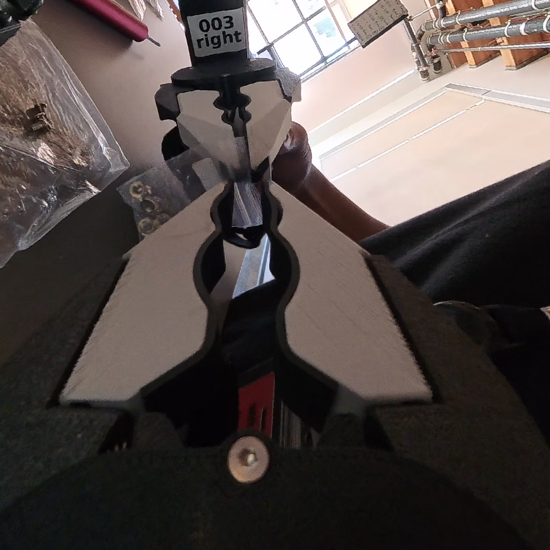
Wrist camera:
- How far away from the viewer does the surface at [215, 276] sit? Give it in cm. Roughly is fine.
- Around 10 centimeters.
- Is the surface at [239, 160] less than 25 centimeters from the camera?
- yes
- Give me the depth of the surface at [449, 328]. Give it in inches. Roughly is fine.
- Estimated at 3 inches.
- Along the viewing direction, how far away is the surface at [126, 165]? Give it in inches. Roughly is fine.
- 10 inches, roughly.
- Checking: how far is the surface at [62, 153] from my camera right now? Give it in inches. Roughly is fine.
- The depth is 8 inches.
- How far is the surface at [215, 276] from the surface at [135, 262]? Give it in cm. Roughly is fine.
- 2 centimeters
